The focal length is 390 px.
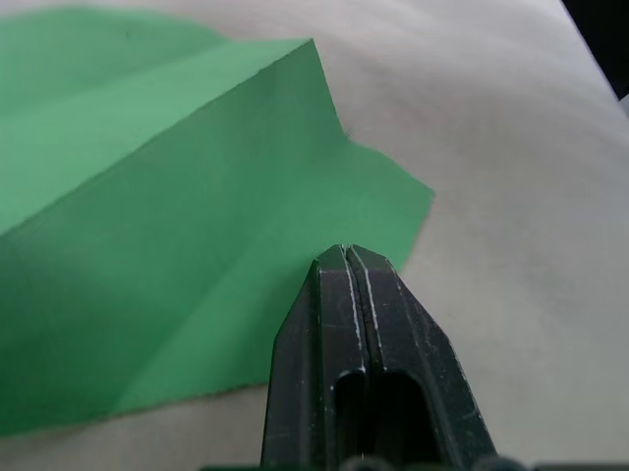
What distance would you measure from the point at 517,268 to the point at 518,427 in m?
0.048

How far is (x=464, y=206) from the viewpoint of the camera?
0.132 m

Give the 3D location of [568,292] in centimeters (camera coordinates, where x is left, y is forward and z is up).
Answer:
(-7.7, 11.6, -1.8)

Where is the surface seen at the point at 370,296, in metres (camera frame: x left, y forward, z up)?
(-0.010, 0.069, -0.011)

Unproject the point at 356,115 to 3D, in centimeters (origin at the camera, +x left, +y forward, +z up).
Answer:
(-1.6, 15.3, 4.7)

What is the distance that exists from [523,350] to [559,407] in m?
0.015

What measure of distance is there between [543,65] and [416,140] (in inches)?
6.35

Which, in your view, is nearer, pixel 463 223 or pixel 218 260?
pixel 218 260

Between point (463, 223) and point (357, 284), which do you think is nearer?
point (357, 284)

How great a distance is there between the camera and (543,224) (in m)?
0.135

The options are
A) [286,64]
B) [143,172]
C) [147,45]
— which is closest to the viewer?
[143,172]

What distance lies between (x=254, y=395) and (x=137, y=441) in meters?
0.022

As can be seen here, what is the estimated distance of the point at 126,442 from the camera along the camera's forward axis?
70 millimetres

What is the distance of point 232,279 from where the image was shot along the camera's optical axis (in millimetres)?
91

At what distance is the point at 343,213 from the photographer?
0.114 metres

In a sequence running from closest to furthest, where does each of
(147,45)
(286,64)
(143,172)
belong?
(143,172) < (286,64) < (147,45)

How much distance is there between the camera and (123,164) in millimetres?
70

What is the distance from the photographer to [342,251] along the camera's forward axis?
9.3 cm

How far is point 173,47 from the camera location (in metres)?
0.143

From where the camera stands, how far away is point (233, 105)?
9.1 cm

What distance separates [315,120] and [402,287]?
0.071 meters

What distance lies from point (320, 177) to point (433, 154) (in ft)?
0.177

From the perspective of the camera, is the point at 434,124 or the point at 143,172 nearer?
the point at 143,172
